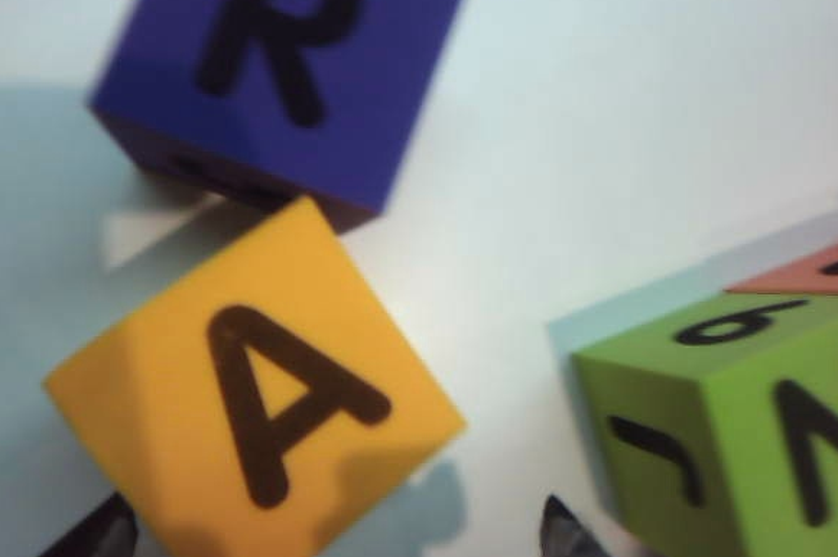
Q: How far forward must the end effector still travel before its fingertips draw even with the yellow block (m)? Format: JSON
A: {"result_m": 0.009}
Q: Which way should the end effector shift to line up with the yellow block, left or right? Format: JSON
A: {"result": "left"}
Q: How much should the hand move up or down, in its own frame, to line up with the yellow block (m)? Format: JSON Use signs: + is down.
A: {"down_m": -0.015}
